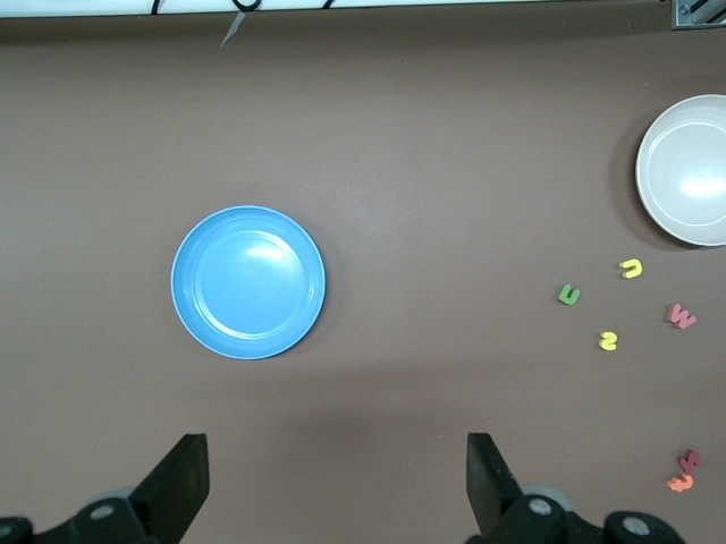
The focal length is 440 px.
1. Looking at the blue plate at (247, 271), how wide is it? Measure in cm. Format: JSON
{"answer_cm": 19.6}
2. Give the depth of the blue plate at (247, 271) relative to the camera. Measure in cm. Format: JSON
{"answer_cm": 57.8}
